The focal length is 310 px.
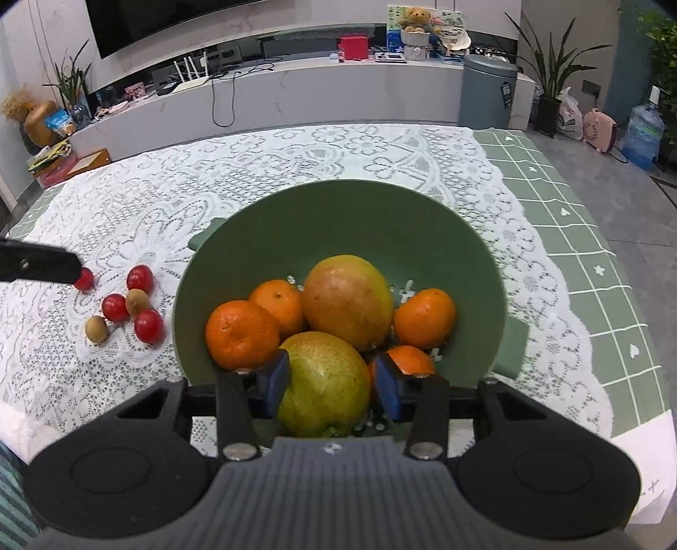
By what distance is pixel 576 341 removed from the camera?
0.215m

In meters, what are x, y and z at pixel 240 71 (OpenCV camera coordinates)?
(-0.478, -1.102, 1.315)

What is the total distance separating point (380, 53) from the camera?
4.174 feet

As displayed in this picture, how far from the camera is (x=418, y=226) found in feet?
0.750

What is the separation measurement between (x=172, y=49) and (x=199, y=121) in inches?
21.32

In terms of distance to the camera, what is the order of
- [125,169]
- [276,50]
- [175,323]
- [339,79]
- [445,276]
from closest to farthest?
[175,323] < [445,276] < [125,169] < [339,79] < [276,50]

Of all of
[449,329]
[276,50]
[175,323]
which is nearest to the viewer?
[175,323]

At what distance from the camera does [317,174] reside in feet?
1.283

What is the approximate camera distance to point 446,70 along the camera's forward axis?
115.8 cm

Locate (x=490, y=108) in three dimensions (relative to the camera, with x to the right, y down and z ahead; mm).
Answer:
(668, -756, 1081)

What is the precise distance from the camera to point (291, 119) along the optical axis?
4.691ft

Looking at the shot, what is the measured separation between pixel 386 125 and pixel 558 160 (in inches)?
49.81

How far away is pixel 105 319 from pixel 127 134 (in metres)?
1.776

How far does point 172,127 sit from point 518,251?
1.775 metres

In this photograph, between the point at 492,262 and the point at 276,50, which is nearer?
the point at 492,262

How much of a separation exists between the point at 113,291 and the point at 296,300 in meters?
0.233

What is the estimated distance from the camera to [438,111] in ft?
4.376

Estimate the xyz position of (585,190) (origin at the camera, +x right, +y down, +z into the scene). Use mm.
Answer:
(1107, -416, 1023)

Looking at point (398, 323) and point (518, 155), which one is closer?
point (398, 323)

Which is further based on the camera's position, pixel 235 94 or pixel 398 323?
pixel 235 94

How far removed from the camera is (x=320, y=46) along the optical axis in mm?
1358

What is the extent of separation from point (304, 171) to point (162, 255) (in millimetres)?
208

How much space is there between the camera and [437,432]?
0.212ft
